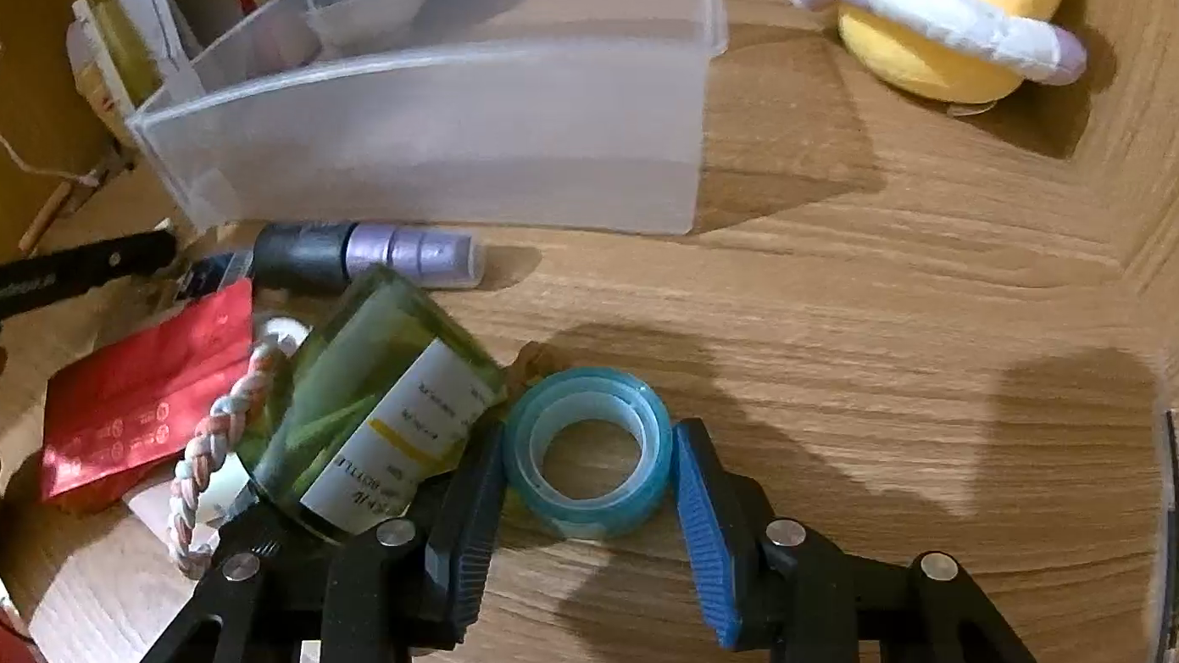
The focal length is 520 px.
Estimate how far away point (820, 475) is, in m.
0.123
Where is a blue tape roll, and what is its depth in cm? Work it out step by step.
Position in the image: (582, 394)
Endpoints: (588, 368), (588, 537)
Apparent size = 537 - 368 = 169 px
Physical size: about 4.0 cm
Depth = focal length * physical size / apparent size = 520 * 4.0 / 169 = 12.3 cm
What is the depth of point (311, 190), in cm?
19.4
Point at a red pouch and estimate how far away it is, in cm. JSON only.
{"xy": [172, 387], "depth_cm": 13.0}
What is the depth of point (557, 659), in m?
0.102
